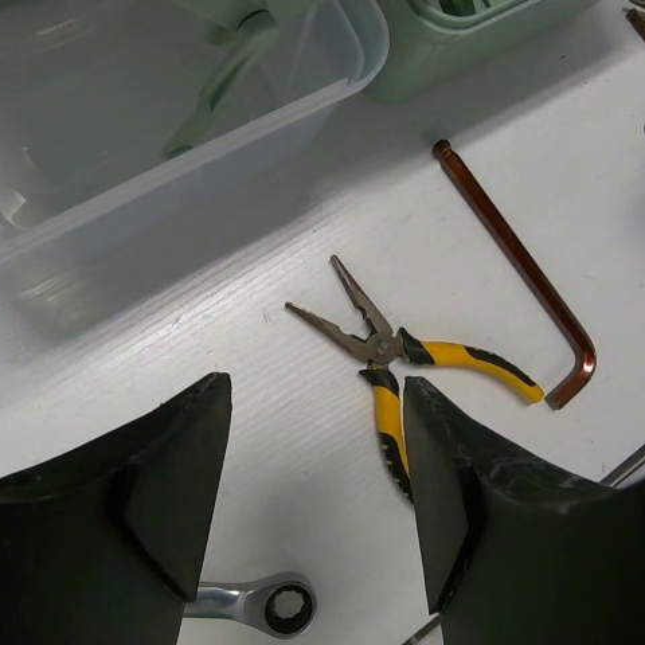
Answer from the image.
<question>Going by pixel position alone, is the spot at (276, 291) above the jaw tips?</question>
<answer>Yes.</answer>
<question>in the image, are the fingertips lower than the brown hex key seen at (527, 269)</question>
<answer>Yes.</answer>
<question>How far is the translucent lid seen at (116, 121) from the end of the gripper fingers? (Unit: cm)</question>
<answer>Looks like 21.9 cm.</answer>
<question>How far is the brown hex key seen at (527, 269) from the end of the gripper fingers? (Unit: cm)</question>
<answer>Looks like 22.4 cm.</answer>
